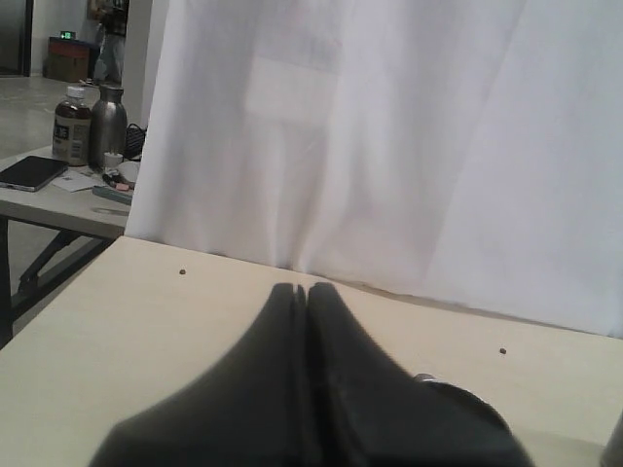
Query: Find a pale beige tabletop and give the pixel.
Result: (147, 321)
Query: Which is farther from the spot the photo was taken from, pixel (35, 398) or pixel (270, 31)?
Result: pixel (270, 31)
